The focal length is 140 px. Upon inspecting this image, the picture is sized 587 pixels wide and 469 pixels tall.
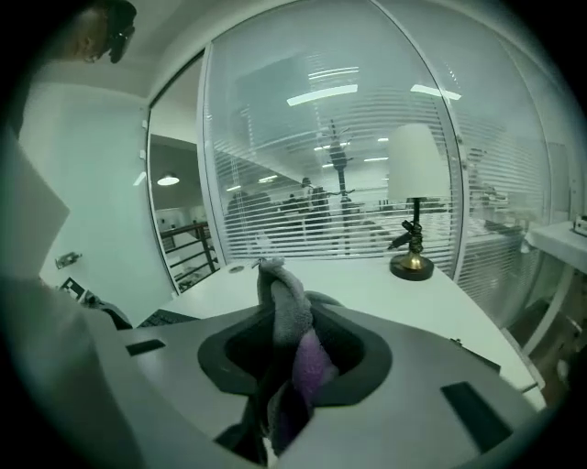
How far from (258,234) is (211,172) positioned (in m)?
0.392

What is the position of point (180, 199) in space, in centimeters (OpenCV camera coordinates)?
(-284.3, -88.1, 277.6)

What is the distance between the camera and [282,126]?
46.1 cm

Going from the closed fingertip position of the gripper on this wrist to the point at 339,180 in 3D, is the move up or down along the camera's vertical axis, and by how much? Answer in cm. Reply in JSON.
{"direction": "up", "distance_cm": 24.2}

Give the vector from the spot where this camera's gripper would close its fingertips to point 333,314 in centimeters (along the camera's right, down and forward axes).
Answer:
(3.0, -0.5, -3.1)

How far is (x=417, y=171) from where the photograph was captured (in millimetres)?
219

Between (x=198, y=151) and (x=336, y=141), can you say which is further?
(x=198, y=151)

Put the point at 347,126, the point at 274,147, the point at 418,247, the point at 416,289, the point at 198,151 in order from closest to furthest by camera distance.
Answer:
1. the point at 416,289
2. the point at 418,247
3. the point at 347,126
4. the point at 274,147
5. the point at 198,151

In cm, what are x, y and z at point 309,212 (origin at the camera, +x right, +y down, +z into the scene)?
(5.1, -8.3, 51.6)

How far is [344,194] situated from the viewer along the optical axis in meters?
0.461

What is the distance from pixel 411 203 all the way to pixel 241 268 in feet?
2.222

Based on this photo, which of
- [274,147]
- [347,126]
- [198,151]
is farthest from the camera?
[198,151]

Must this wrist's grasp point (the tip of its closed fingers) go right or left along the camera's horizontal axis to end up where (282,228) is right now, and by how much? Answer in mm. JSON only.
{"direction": "left", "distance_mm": 46}

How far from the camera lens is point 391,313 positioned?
0.701 feet

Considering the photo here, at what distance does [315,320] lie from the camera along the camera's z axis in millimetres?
85

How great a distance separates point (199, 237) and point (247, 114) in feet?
5.811

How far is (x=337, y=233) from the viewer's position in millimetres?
500

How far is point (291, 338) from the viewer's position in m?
0.083

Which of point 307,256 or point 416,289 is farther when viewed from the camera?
point 307,256

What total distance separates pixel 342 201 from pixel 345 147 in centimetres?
19.2

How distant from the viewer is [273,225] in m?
0.571

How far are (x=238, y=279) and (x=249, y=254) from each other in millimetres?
204

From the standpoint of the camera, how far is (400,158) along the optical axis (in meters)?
0.245

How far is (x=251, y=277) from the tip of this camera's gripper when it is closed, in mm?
390

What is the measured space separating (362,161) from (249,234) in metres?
0.542

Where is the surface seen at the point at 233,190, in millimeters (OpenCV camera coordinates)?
(-288, -203, 593)

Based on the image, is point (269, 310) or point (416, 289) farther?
point (416, 289)
